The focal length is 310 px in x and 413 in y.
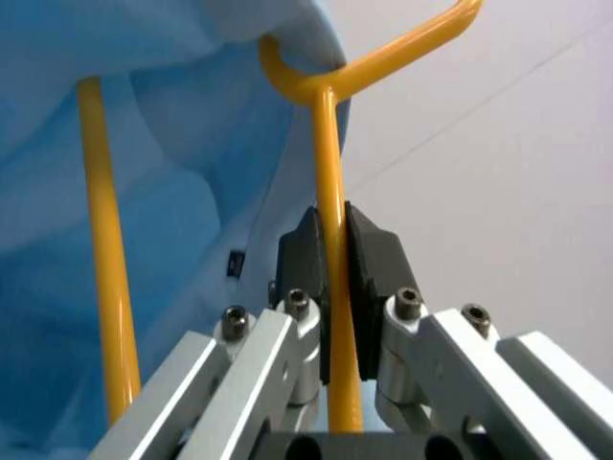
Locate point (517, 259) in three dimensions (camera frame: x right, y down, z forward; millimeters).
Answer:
(372, 35, 535)

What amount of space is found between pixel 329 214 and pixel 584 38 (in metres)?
0.726

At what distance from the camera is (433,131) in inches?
23.95

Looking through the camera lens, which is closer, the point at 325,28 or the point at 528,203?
the point at 325,28

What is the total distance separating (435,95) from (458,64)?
0.217 feet

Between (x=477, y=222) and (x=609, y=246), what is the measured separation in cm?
19.8

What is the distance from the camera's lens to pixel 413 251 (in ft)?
1.896

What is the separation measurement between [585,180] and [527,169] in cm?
8.9

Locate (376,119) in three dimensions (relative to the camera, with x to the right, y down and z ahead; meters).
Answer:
(0.151, -0.175, 0.640)

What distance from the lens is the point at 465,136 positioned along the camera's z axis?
59.2cm

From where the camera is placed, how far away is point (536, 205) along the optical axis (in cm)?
54.2

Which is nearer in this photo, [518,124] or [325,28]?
[325,28]

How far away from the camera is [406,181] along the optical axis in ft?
1.981

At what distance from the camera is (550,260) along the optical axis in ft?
1.716

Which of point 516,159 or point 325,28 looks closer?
point 325,28

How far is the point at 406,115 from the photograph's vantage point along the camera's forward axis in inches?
24.67

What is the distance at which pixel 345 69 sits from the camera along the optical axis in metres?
0.141

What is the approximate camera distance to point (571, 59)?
0.570 metres

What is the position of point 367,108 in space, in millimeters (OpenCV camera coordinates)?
(133, -194, 649)

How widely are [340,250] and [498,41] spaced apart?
2.221ft

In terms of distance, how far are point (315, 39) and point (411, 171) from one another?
0.509 metres
